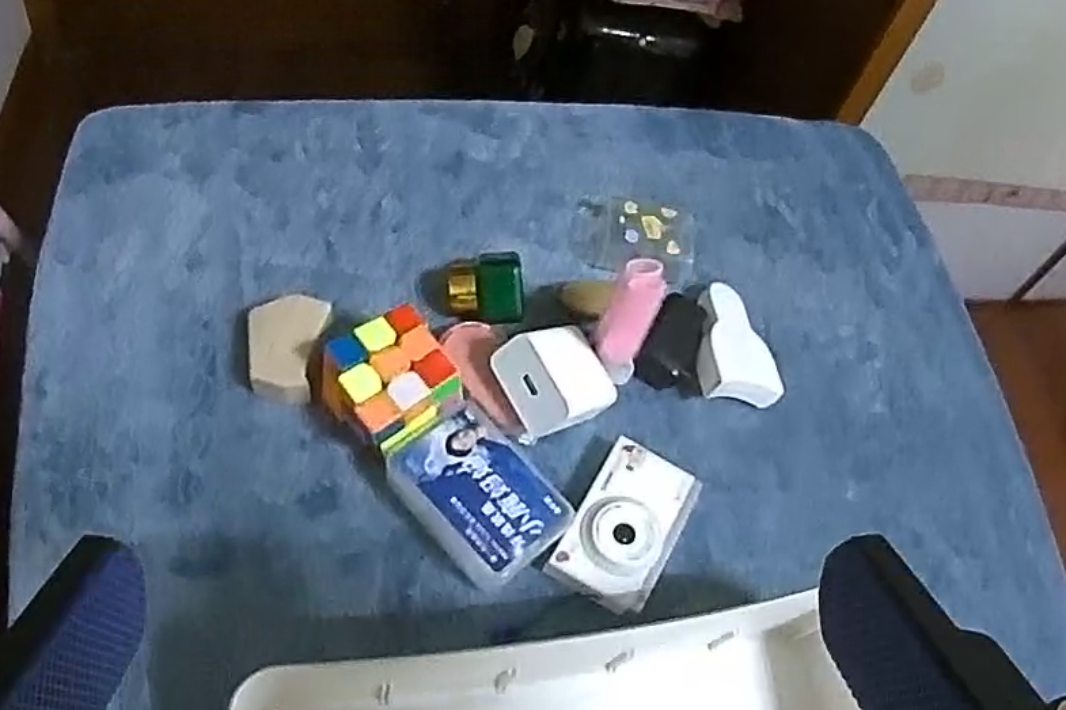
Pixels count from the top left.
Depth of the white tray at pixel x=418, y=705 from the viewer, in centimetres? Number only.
37.9
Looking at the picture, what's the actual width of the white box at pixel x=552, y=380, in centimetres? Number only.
6.1
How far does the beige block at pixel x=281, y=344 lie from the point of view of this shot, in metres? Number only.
0.454
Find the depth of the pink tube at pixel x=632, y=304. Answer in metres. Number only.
0.436
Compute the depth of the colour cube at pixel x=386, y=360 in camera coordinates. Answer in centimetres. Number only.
42.4
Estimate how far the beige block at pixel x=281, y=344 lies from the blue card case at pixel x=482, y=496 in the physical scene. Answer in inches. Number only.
5.5
